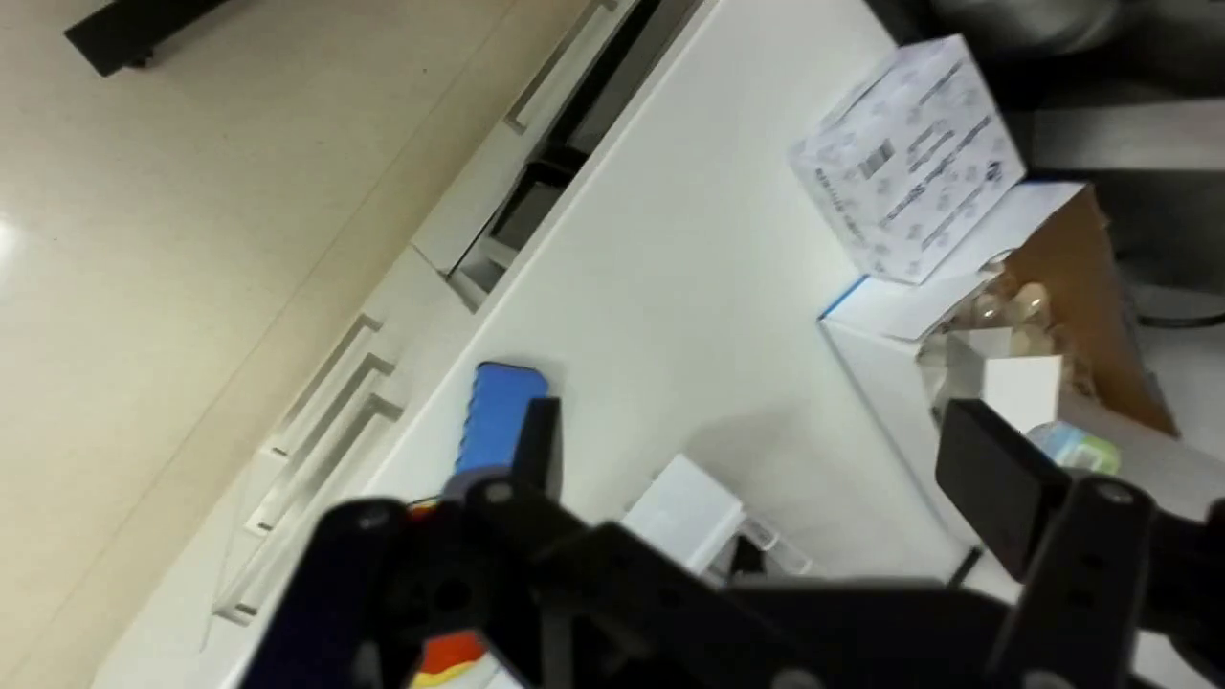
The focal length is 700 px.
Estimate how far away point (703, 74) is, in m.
0.554
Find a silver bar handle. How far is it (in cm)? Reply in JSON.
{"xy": [517, 125], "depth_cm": 101.2}
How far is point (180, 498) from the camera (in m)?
1.313
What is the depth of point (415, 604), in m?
0.111
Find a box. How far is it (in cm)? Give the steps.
Pixel: (907, 166)
Opposite edges: (853, 91), (975, 223)
Size in pixels = sqrt((975 - 853)^2 + (223 - 91)^2) = 180 px
True size: about 15.4 cm
Depth = focal length * true size / size in pixels = 700 * 15.4 / 180 = 59.9 cm
